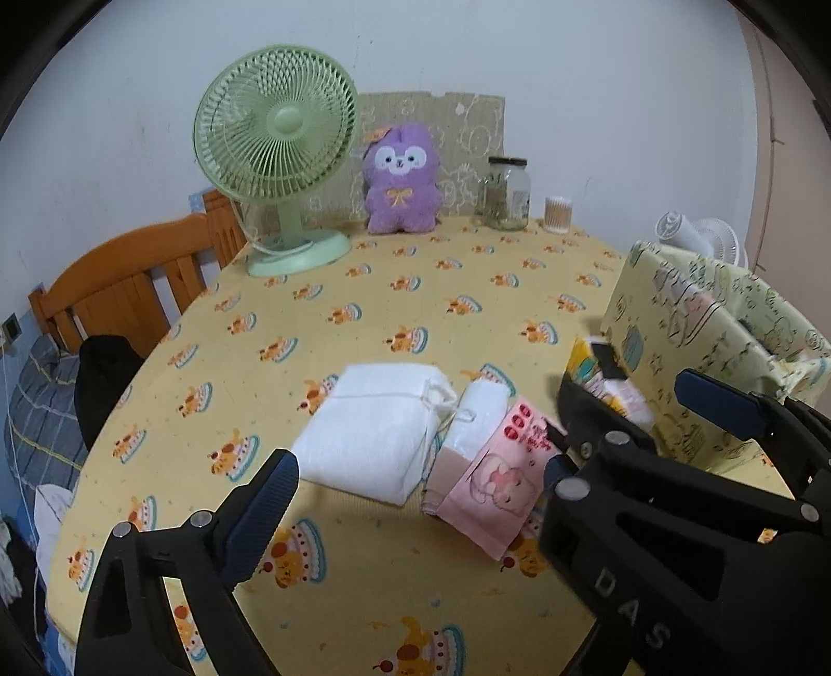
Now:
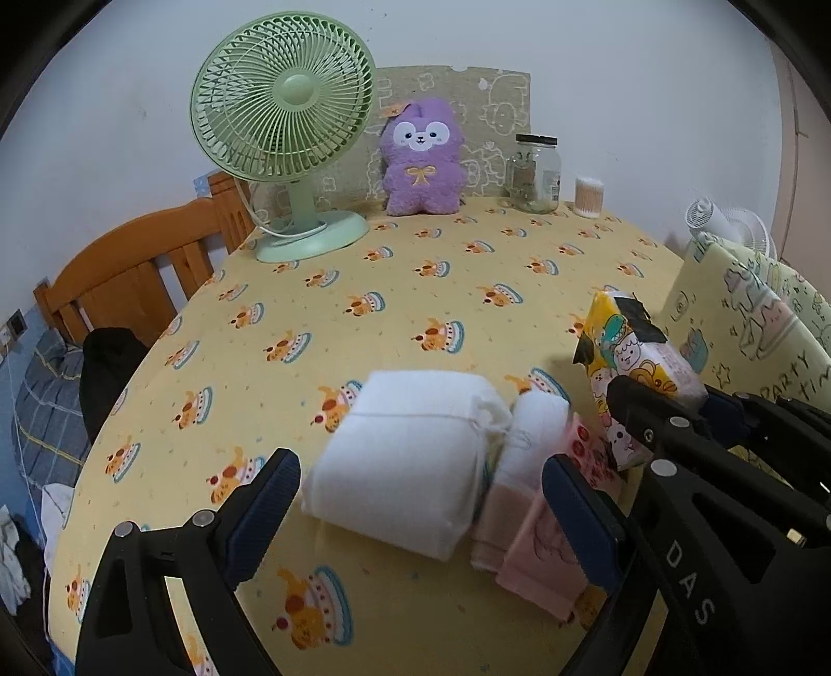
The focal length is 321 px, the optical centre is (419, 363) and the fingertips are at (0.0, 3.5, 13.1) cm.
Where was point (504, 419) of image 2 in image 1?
[451, 398]
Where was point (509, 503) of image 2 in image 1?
[452, 462]
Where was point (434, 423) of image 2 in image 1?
[394, 401]
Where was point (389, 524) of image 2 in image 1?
[356, 479]
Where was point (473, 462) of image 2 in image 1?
[424, 430]
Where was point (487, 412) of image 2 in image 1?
[437, 392]
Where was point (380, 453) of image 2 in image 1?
[350, 425]
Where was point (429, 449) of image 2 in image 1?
[389, 421]
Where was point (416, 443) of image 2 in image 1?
[379, 416]
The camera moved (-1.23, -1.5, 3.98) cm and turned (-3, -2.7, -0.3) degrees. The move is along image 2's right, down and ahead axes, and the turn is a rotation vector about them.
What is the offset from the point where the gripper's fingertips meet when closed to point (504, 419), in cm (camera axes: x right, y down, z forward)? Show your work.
Same point in image 1: (451, 398)
Lens distortion: small
With the camera's turn undone = (451, 398) rotated by (3, 2.7, 0.3) degrees = (466, 381)
Parallax in x = 466 − 504 = -38 px
Pixels from centre = 466 − 419 = 47 px
Depth = (focal length × move right − pixels from centre × move ahead) ÷ parallax = (321 × (-1.23) − 47 × 3.98) ÷ (-38) = (-394.83 − 187.06) ÷ (-38) = -581.89 ÷ (-38) = 15.3 cm
Right of the camera ≈ 4.2 cm
Down from the camera ≈ 2.7 cm
Offset = (right, down, depth) − fingertips = (4.2, 2.7, 15.3) − (0.0, 3.5, 13.1) = (4.2, -0.8, 2.2) cm
Between the fingers? no
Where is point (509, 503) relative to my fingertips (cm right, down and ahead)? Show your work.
Same point in image 1: (452, 462)
Lens distortion: too large to triangulate
Depth by eye ≈ 11.8 cm
Right of the camera ≈ 3.6 cm
Down from the camera ≈ 5.7 cm
Offset = (right, down, depth) − fingertips = (3.6, 5.7, 11.8) − (0.0, 3.5, 13.1) = (3.6, 2.2, -1.3) cm
Between the fingers? maybe
